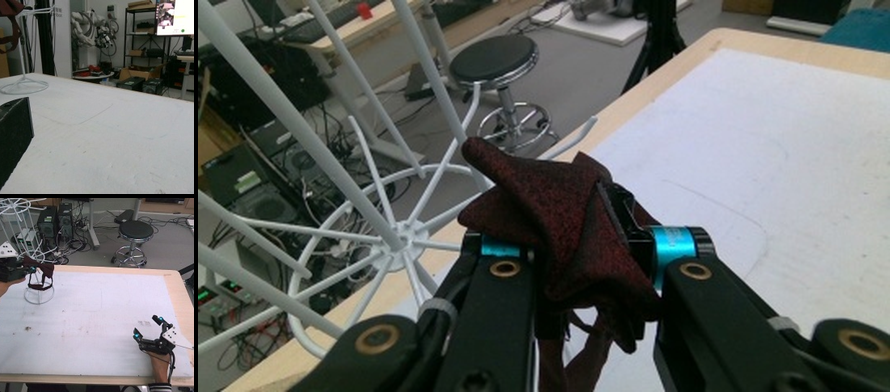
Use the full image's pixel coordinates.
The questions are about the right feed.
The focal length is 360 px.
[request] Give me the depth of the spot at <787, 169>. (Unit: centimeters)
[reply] I'd estimate 40.3 cm.
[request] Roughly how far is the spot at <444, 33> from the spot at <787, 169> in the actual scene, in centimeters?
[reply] Around 254.3 cm, point to point.
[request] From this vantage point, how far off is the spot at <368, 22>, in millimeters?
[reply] Roughly 1159 mm from the viewpoint.
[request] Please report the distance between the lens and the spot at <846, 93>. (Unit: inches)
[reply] The spot at <846, 93> sits about 18.5 in away.
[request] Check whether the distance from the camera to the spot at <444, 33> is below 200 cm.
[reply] No.
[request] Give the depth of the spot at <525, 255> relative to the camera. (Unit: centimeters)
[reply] Looks like 8.3 cm.
